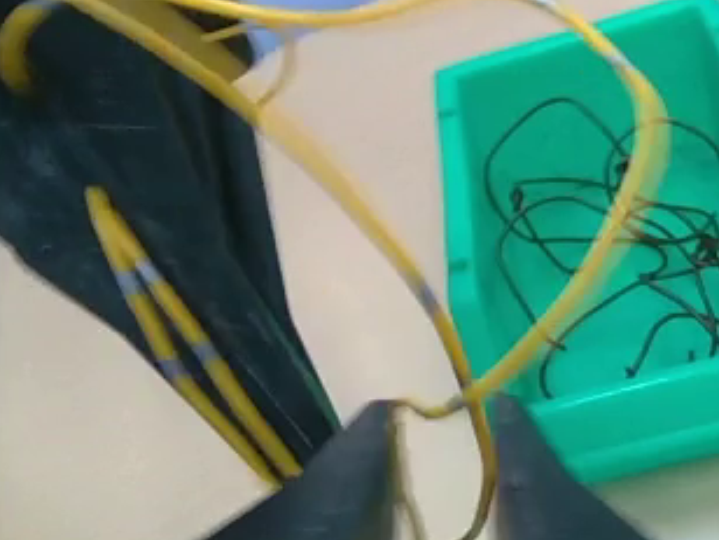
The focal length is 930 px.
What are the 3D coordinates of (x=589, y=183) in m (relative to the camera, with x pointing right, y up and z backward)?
(0.100, 0.038, -0.396)

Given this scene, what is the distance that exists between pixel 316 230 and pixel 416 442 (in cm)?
16.0

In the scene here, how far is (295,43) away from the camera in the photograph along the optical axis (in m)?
0.65

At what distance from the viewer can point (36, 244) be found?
0.442 ft

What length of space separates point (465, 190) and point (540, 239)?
66 millimetres

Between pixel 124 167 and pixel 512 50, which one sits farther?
pixel 512 50

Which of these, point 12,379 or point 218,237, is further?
point 12,379

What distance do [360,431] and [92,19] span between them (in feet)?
0.21

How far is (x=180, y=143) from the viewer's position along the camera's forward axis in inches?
5.29

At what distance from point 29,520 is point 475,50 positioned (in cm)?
34.7

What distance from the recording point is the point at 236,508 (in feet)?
1.22

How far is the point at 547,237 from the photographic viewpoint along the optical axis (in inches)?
15.46

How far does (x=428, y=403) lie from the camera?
0.37 metres

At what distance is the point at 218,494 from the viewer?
0.38 m

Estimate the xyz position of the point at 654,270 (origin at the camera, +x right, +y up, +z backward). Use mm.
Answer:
(119, 0, -360)

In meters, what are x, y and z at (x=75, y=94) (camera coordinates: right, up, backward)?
(-0.038, 0.024, -0.131)

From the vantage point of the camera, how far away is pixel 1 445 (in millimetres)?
462

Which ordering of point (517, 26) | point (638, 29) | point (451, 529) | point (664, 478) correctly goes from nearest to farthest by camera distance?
point (664, 478)
point (451, 529)
point (638, 29)
point (517, 26)

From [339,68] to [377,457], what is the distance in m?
0.51

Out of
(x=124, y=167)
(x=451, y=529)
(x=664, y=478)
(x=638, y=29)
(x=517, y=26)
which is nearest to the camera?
(x=124, y=167)

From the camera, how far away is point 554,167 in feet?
1.29

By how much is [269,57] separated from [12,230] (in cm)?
53.6

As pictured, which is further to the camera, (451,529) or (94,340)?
(94,340)
